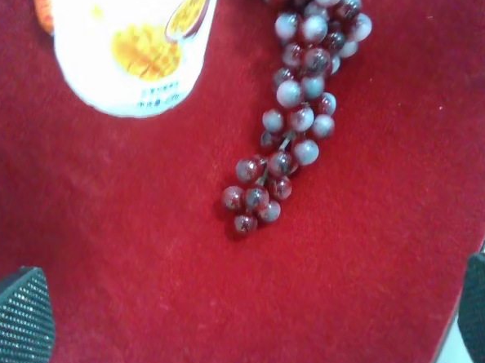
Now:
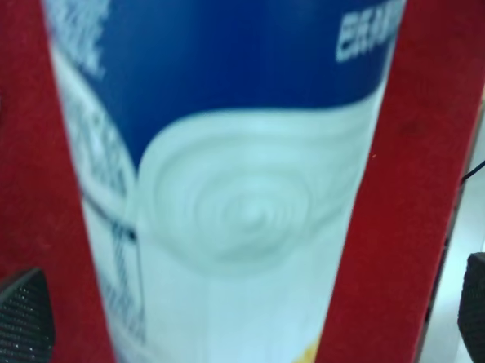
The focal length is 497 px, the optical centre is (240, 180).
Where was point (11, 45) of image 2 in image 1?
out of view
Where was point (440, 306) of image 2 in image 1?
out of view
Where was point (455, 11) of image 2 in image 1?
out of view
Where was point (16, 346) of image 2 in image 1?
on the gripper
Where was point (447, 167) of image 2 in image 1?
out of view
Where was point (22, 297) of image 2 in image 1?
on the gripper
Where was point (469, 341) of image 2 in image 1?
on the gripper
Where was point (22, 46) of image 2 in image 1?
out of view
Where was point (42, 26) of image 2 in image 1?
out of view
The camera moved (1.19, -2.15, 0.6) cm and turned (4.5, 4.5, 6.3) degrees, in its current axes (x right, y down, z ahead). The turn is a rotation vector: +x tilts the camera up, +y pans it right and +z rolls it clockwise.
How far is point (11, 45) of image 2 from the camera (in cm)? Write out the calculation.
Match in image 1: out of view, so can't triangulate
Estimated depth ~ 39.8 cm
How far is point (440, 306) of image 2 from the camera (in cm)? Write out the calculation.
Match in image 1: out of view, so can't triangulate
Estimated depth ~ 43.8 cm
